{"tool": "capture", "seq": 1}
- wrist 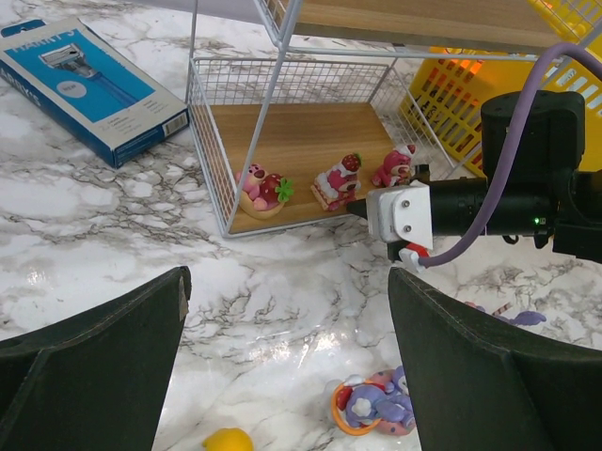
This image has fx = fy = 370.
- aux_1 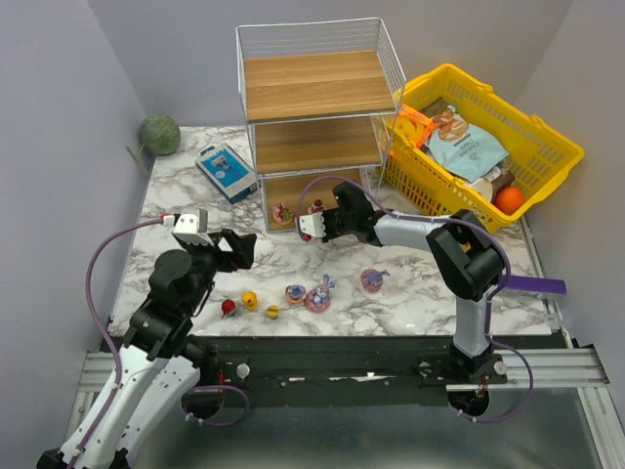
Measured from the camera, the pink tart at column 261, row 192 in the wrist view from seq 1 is 15.6 inches away.
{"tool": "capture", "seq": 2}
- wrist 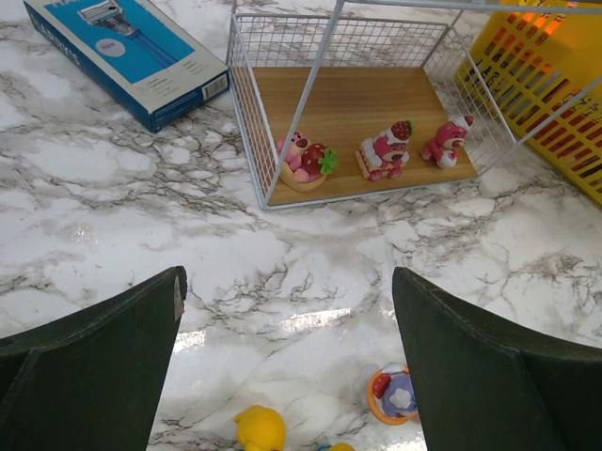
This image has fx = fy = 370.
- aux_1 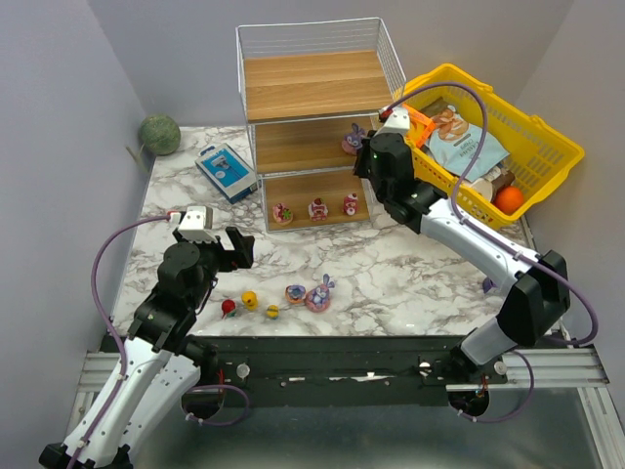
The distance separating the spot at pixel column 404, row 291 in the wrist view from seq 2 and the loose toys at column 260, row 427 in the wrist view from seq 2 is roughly 7.6 inches.
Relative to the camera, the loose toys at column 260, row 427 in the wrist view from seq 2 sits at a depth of 10.5 inches.
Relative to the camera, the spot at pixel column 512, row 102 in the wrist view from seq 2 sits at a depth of 20.7 inches.
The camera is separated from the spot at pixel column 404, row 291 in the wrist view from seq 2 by 5.2 inches.
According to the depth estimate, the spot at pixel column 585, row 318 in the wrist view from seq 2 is 17.9 inches from the camera.
